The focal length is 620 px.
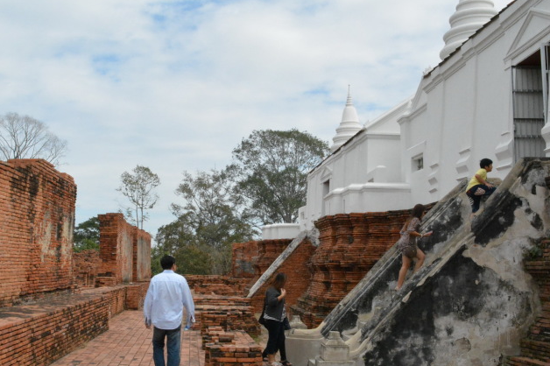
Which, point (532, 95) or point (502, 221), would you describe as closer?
point (502, 221)

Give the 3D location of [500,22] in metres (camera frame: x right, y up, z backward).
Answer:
(3.13, 2.24, -9.10)

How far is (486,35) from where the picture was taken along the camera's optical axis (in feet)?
31.2

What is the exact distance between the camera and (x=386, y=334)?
679cm

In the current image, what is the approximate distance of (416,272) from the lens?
738 centimetres

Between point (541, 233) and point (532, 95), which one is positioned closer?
point (541, 233)

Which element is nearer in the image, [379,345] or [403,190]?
[379,345]

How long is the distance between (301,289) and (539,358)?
9.45 metres

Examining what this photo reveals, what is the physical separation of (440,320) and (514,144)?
2.90m

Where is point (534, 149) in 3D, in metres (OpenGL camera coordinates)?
(3.44, 0.44, -8.68)

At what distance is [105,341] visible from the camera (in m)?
10.2

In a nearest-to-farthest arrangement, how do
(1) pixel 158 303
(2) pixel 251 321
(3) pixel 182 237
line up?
1. (1) pixel 158 303
2. (2) pixel 251 321
3. (3) pixel 182 237

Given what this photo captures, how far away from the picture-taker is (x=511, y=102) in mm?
8700

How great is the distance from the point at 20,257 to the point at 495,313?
6.28 meters

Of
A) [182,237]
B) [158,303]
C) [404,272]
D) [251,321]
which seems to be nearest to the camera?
[158,303]

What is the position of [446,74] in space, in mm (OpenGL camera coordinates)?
(2910, 1850, -11029)

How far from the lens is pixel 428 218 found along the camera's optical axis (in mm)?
8891

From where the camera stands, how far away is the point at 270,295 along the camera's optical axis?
8.30m

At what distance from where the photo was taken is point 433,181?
36.1 ft

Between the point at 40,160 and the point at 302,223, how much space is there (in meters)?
13.4

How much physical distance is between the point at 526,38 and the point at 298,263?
911 centimetres

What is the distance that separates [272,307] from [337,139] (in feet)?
44.9

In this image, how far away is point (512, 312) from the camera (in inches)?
280
